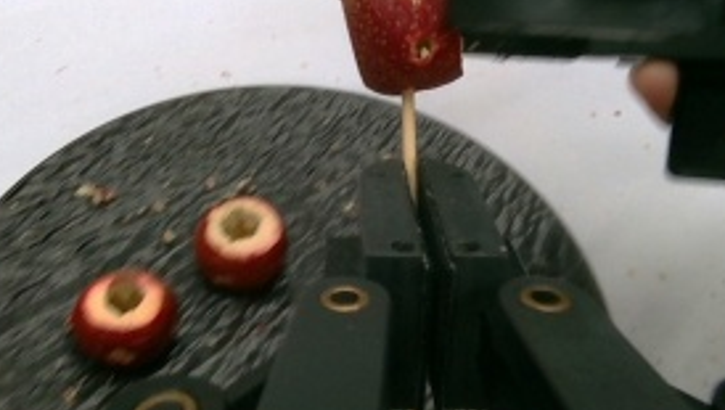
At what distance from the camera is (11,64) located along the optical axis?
27.5 centimetres

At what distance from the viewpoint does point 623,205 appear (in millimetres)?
262

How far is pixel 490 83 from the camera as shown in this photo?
314mm

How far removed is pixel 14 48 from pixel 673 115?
29.6 cm

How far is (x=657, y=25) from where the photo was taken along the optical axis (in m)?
0.10

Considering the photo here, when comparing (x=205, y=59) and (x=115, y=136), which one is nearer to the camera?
(x=115, y=136)

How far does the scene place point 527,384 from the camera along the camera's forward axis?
0.199 ft

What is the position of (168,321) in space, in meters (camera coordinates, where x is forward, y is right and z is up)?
(0.171, -0.058, -0.034)

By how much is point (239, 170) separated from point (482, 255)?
170 millimetres

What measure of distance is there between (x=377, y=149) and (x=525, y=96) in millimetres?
112

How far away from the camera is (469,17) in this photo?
9.8 centimetres

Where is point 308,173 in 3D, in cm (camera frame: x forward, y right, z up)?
(23.3, -2.2, 1.3)

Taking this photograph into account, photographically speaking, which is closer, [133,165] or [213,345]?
[213,345]

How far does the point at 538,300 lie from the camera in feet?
0.23

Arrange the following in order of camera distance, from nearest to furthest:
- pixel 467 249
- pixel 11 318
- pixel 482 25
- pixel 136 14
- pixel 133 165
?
pixel 467 249
pixel 482 25
pixel 11 318
pixel 133 165
pixel 136 14

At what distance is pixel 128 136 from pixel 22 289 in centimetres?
7.2

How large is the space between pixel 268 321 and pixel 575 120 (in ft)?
0.65

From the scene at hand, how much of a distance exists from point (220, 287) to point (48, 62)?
0.17 meters

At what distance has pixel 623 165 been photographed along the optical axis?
0.920ft

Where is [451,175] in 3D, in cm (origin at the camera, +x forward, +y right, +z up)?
(9.0, 1.4, 0.5)

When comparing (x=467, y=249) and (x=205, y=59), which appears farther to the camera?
(x=205, y=59)

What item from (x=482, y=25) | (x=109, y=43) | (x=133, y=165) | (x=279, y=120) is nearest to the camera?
(x=482, y=25)

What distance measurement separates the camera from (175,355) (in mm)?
178
